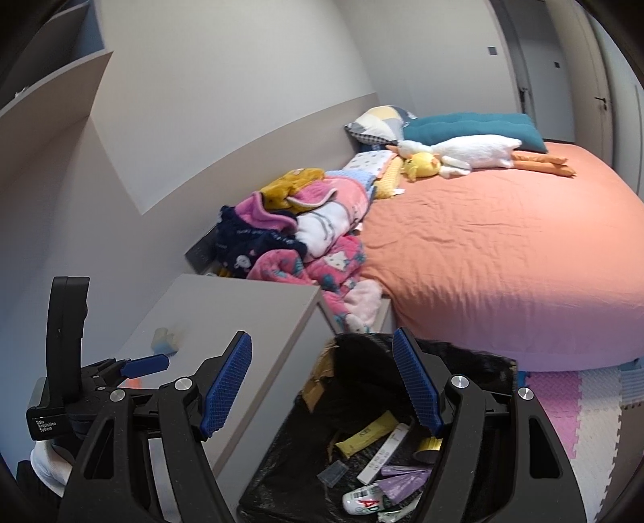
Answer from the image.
> distance camera the spot at (301, 270)
Report lengths in mm. Reply in plain English.
616 mm.
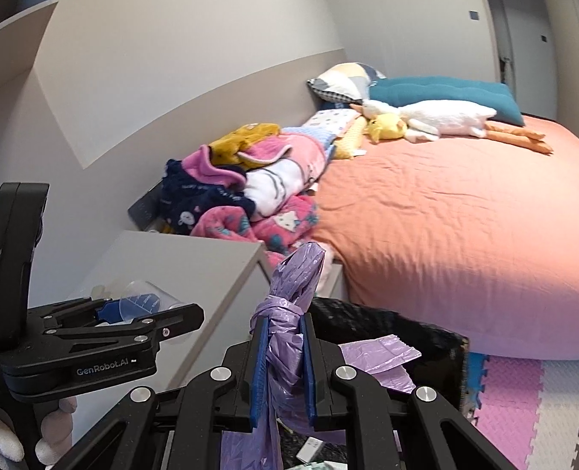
> distance camera the spot at (200, 250)
Report lengths in mm. Reply in plain English.
435 mm.
